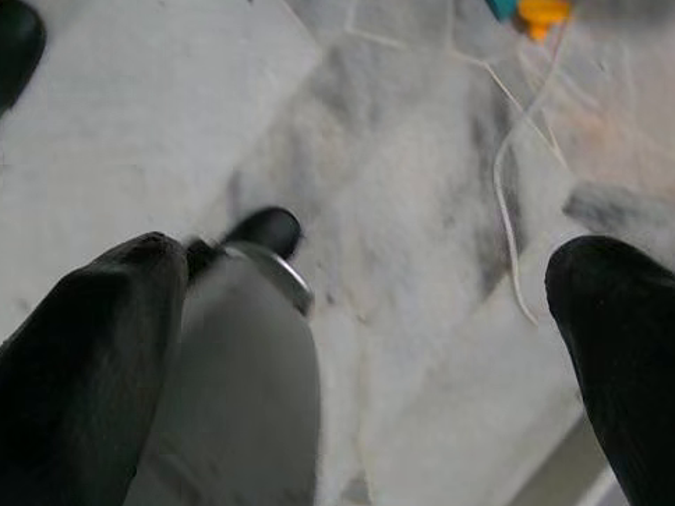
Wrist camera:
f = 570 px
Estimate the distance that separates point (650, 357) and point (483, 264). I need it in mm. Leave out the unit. 600
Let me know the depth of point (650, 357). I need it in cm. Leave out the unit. 7.3
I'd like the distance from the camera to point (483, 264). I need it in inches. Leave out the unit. 26.0
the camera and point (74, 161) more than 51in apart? No
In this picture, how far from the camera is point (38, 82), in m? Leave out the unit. 0.563
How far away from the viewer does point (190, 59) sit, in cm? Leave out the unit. 58.3
